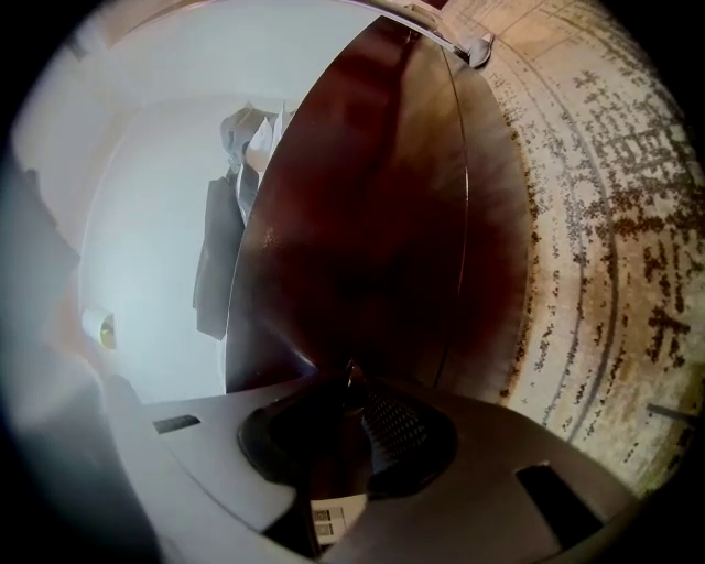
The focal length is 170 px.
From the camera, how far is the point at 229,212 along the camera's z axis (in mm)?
371

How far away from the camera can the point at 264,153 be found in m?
0.29

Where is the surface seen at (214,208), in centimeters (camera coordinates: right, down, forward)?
(-36.0, -20.3, 33.8)

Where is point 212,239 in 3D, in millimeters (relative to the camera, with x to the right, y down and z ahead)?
(-347, -116, 334)

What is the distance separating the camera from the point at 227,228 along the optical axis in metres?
0.37

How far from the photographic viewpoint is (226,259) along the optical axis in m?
0.37

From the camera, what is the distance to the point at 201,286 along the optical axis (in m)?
0.32

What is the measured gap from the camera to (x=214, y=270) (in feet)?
1.13

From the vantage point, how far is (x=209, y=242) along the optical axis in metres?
0.33

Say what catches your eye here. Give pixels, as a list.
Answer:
- floor (595,219)
- dark red drawer (362,219)

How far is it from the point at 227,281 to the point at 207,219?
0.560 feet

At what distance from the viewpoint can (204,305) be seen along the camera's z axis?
1.080 feet

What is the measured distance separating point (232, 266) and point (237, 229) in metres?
0.10
